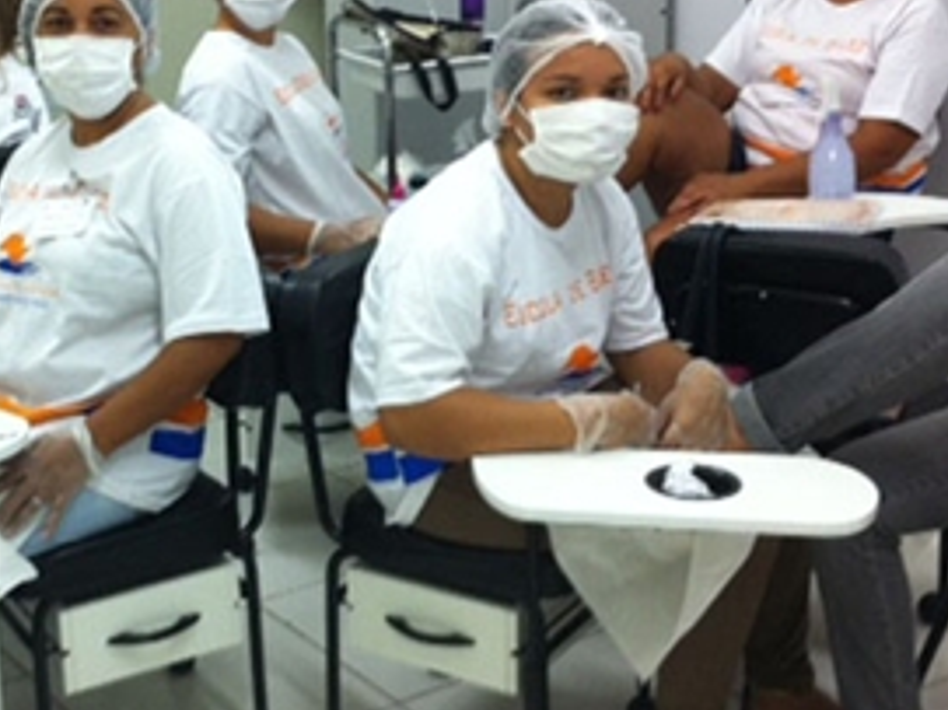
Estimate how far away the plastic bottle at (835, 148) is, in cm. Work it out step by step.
Endpoints: (832, 107), (832, 199)
Physical span ≈ 18.1 cm
Apparent span = 199 − 107 = 92 px
Focal length ≈ 1640 px
Depth = focal length × physical span / apparent span = 1640 × 18.1 / 92 = 322.7 cm
